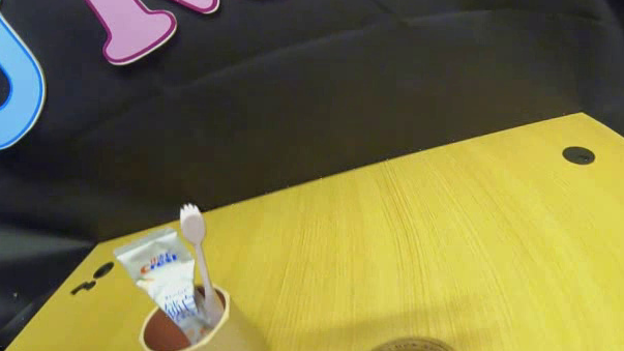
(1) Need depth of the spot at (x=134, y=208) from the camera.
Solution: About 553 millimetres
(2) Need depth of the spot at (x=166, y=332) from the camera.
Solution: About 205 millimetres
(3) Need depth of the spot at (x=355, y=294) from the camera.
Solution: About 300 millimetres
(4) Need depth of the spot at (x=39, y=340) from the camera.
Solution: About 326 millimetres
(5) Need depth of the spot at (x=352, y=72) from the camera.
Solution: About 447 millimetres
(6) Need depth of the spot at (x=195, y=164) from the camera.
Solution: About 511 millimetres
